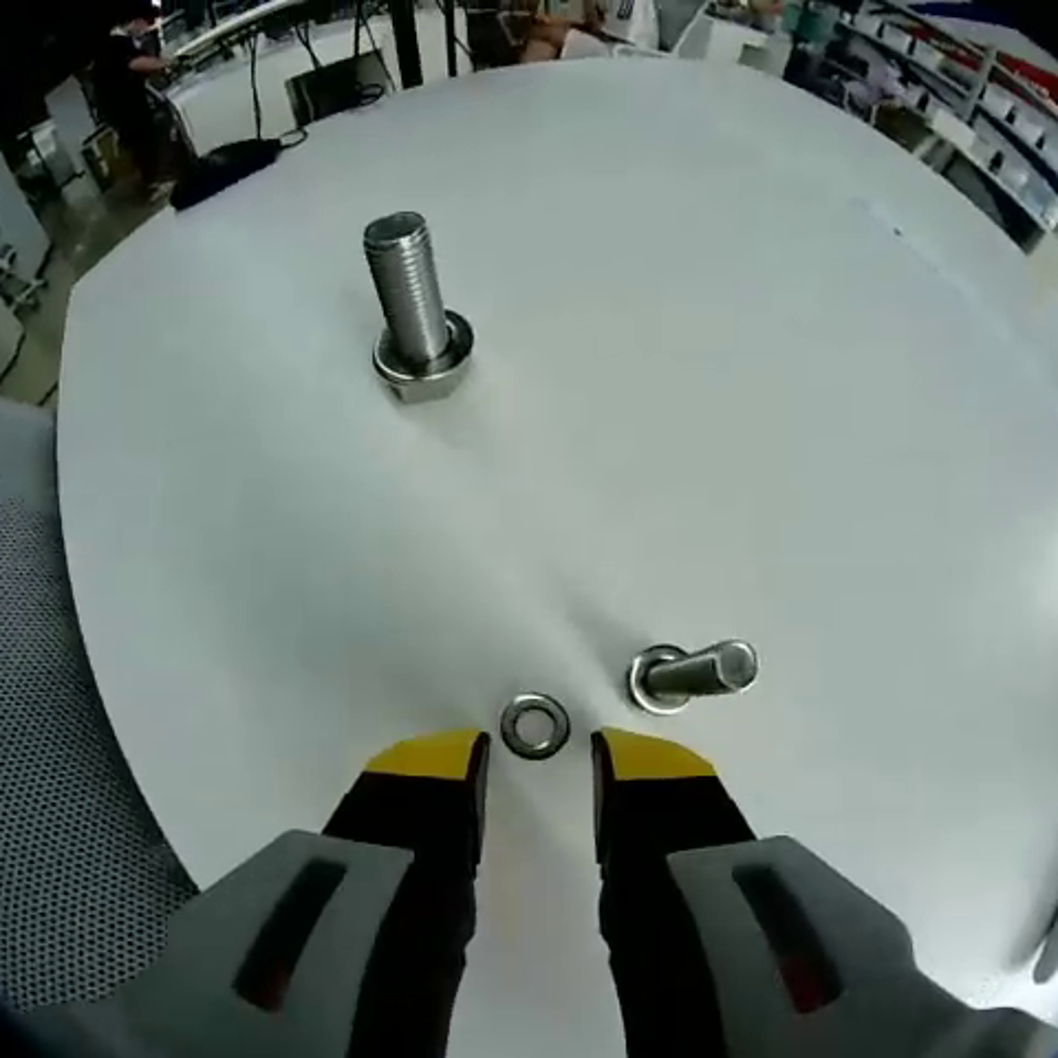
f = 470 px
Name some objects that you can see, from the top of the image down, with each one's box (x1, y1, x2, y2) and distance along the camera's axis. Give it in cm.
silver metal bolt: [364, 212, 450, 375]; 10.9 cm
silver metal bolt: [626, 639, 758, 714]; 10.2 cm

